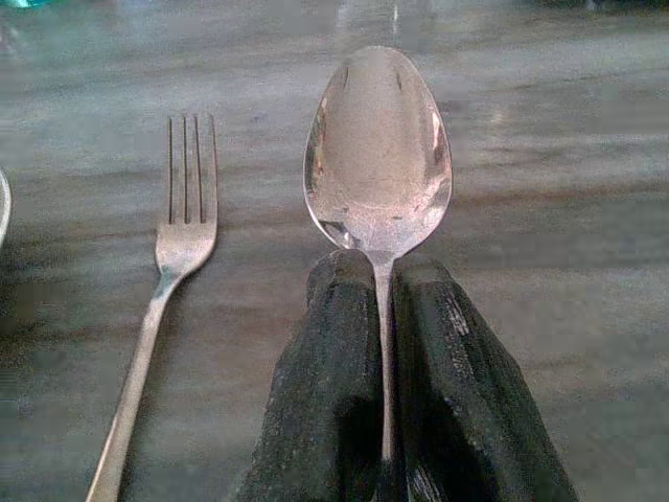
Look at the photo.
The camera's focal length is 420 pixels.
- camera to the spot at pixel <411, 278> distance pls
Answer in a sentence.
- The spot at pixel <411, 278> appears at a camera distance of 0.084 m.
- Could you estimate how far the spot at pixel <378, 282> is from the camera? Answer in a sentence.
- By my estimate, the spot at pixel <378, 282> is 0.108 m from the camera.
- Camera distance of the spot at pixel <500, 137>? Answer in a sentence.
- The spot at pixel <500, 137> lies at roughly 0.168 m from the camera.
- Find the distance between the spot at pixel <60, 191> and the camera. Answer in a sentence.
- From the lens, the spot at pixel <60, 191> is about 0.159 m away.
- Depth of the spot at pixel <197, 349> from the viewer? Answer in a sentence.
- The camera is separated from the spot at pixel <197, 349> by 0.112 m.
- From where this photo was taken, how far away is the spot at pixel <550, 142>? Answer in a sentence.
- The spot at pixel <550, 142> lies at roughly 0.164 m from the camera.
